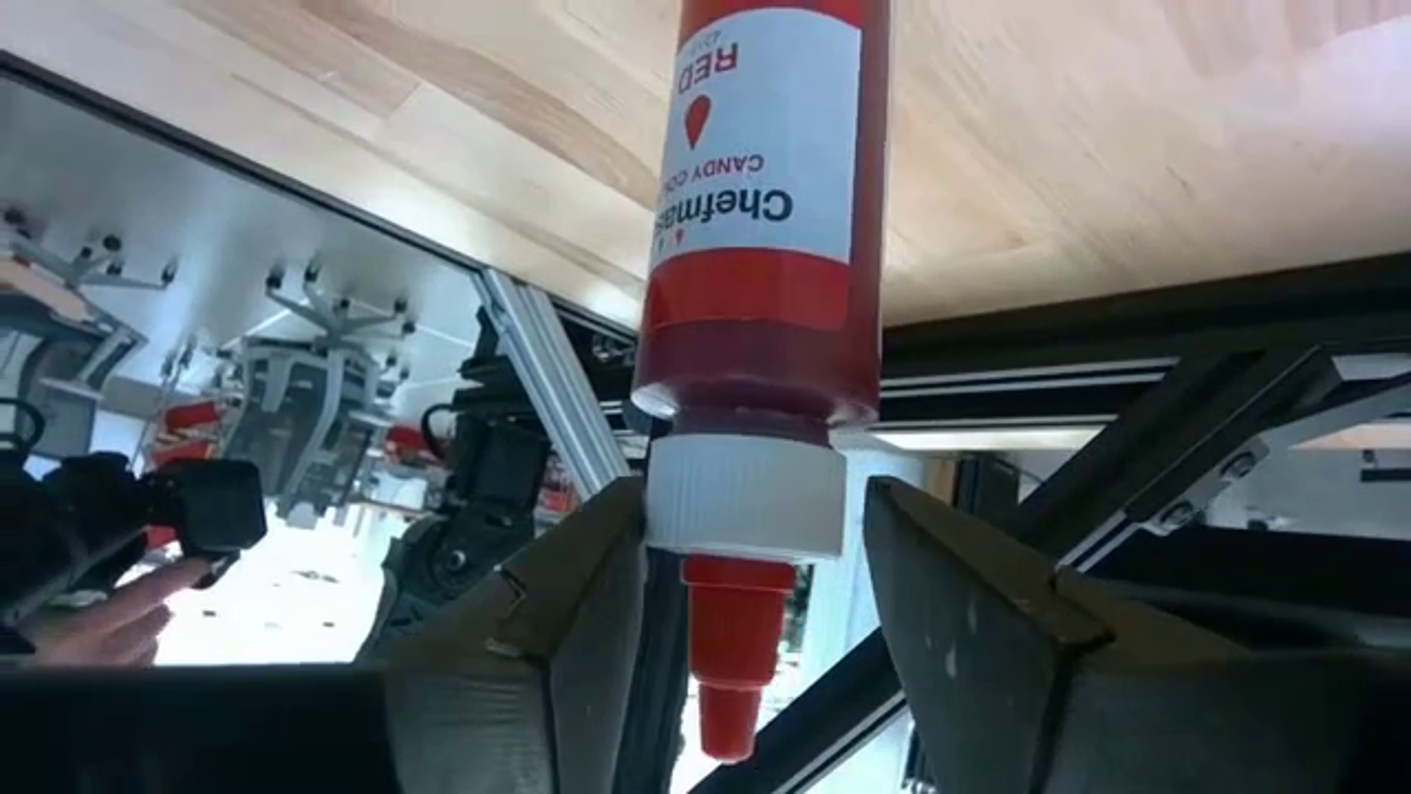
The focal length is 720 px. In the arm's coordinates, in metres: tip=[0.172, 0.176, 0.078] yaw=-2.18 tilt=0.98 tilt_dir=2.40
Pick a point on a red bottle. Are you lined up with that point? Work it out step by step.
Red bottle: pixel (757, 356)
Going straight down, the gripper lands at: (858, 30)
Error right in the picture ~ -0.007 m
Error up in the picture ~ 0.019 m (measured parallel to the ground, though from here the point appears below the landing spot)
Picture right, in the arm's axes = (cos(yaw), sin(yaw)) = (cos(-2.18), sin(-2.18)) = (-0.572, -0.820)
Picture up, in the arm's axes = (-sin(yaw), cos(yaw)) = (0.820, -0.572)
Move = error right * picture right + error up * picture up = -0.007 * (-0.572, -0.820) + 0.019 * (0.820, -0.572) = (0.020, -0.005) m
Target = tip + move = (0.172, 0.176) + (0.020, -0.005) = (0.192, 0.171) m
Distance to move = sqrt(0.020**2 + (-0.005)**2) = 0.021 m
Lined up (within 0.02 m)? 0.021 >= 0.02, so no
